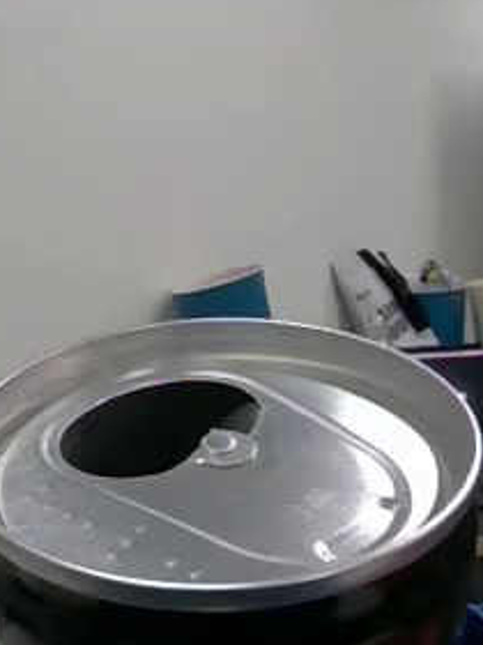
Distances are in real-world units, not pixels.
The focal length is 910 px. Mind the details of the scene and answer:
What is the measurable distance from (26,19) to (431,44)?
176.8 cm

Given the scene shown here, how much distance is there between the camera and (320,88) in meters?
2.428

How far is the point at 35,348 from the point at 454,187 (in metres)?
1.947

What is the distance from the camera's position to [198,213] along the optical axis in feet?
6.558

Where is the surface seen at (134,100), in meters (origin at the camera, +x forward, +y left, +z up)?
(1.826, 0.217, 0.451)

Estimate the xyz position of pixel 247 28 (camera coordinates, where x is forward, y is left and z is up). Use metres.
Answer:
(2.146, -0.013, 0.700)

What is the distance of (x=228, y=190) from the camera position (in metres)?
2.088

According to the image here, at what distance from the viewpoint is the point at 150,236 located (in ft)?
6.128

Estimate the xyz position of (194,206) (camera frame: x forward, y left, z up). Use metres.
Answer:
(1.991, 0.104, 0.256)

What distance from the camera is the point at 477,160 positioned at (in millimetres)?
3311

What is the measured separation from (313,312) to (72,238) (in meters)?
0.890

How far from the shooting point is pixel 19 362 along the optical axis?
1.589 m

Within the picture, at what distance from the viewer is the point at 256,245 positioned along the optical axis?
86.15 inches

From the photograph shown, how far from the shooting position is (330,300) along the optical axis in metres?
2.475

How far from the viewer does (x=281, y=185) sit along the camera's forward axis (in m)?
2.272
